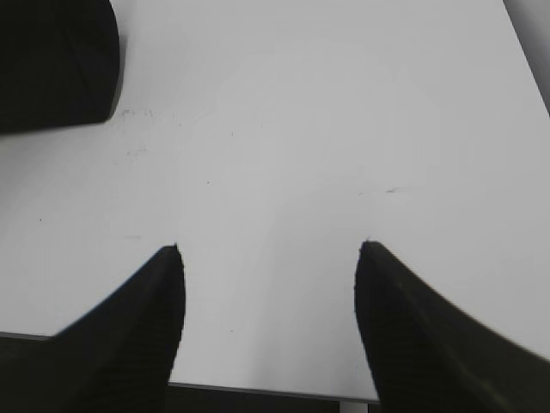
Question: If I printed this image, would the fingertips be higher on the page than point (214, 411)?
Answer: Yes.

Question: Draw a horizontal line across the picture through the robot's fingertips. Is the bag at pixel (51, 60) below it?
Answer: No.

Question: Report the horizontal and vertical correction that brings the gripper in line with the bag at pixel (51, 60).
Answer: Left: 19.5 centimeters, then up: 2.1 centimeters.

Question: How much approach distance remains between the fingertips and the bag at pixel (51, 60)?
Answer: 30.6 centimeters.

